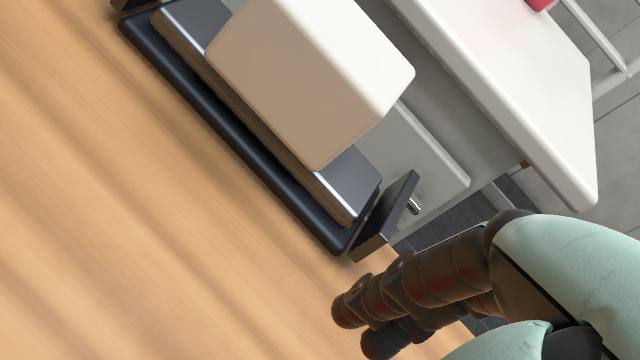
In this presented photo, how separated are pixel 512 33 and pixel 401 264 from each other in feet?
2.83

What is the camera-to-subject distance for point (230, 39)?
364 millimetres

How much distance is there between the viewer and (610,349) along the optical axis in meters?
0.07

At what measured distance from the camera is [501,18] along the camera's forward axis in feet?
3.05

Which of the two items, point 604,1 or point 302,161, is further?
point 604,1

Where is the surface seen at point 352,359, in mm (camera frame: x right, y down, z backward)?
(21, 114, -369)

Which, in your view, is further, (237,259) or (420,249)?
(420,249)

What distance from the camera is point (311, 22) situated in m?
0.35

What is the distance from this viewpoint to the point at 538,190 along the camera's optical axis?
3.11 m

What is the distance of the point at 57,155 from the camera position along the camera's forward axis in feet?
1.01

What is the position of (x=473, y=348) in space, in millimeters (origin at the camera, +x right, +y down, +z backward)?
(21, 23, -79)

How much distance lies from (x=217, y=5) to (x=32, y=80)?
15.6 cm

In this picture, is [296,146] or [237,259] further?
[296,146]

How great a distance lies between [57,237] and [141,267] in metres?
0.04

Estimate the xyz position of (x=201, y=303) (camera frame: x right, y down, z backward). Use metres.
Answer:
(-0.064, 0.067, -0.316)

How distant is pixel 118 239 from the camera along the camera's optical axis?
303mm

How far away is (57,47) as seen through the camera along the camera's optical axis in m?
0.35

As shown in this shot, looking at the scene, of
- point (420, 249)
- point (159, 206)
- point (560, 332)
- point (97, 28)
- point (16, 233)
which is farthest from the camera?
point (420, 249)

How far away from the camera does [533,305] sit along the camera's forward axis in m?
0.09

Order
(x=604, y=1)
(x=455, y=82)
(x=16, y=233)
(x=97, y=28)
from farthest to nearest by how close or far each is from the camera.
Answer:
(x=604, y=1) > (x=455, y=82) > (x=97, y=28) > (x=16, y=233)

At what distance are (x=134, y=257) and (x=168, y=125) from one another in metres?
0.10

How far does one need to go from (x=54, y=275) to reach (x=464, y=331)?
1.055ft

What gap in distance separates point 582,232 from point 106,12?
373 mm
